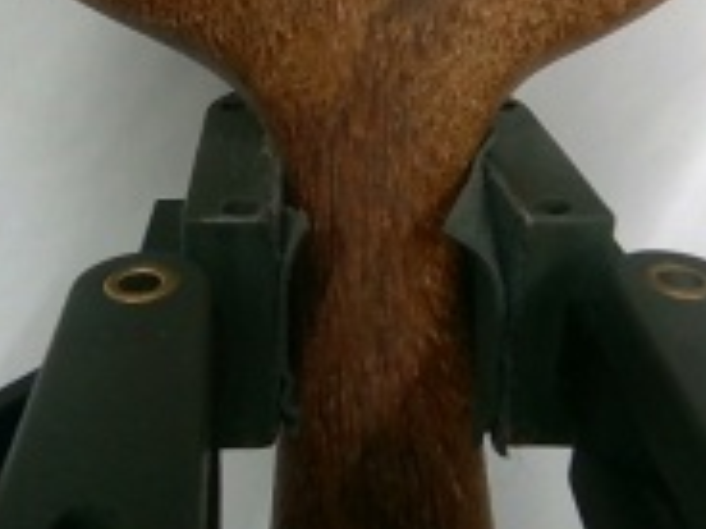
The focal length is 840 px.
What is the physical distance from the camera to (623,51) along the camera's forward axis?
0.132 m

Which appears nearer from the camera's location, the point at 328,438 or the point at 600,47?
the point at 328,438

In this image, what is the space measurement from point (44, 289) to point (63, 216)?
0.037 ft

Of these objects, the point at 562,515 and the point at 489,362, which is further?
the point at 562,515

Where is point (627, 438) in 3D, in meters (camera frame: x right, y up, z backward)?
(0.023, -0.015, -0.074)

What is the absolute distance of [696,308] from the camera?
0.073 meters

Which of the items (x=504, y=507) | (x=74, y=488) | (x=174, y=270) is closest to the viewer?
(x=74, y=488)

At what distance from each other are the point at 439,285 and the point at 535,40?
1.17 inches

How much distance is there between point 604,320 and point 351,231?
28mm

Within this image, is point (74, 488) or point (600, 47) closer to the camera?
point (74, 488)

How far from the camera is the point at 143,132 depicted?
0.126 metres

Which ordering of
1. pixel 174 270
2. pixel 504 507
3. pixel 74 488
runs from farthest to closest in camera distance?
pixel 504 507 > pixel 174 270 > pixel 74 488

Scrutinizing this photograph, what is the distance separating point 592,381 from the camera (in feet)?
0.261

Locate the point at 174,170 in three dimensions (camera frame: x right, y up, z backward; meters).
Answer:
(-0.027, 0.014, -0.126)

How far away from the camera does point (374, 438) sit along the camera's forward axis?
0.285ft

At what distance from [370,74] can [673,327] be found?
0.134ft

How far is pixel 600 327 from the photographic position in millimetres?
78

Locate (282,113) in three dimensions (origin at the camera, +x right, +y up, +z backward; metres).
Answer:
(-0.008, 0.017, -0.092)

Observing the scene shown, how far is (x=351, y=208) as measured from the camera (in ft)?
0.296

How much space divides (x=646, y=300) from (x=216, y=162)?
45mm

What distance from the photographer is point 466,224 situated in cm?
9.0

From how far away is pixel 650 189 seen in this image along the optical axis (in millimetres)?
130

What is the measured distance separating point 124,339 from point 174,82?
0.068 m
